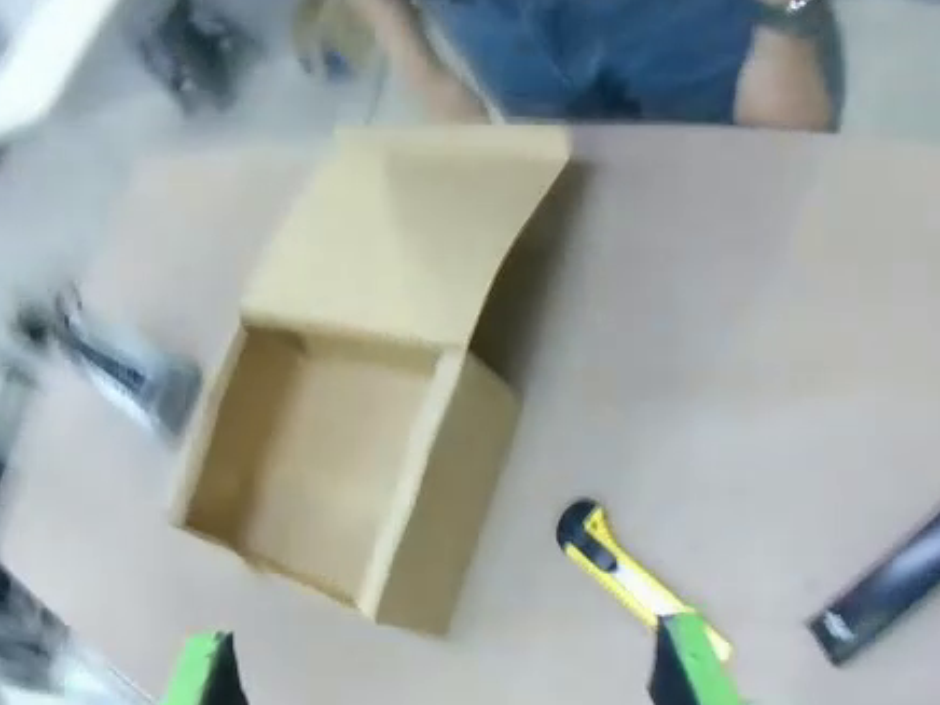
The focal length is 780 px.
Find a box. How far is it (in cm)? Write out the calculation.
Pixel: (354, 427)
Opposite edges: (301, 582), (452, 130)
Apparent span = √((452 - 301)² + (582 - 130)²) = 477 px
True span ≈ 39.0 cm
Distance = focal length × true span / apparent span = 780 × 39.0 / 477 = 63.8 cm
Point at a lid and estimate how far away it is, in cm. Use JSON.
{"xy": [393, 244], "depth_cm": 57.6}
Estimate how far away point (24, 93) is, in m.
1.60
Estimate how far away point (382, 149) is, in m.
0.65
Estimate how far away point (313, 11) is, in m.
2.28
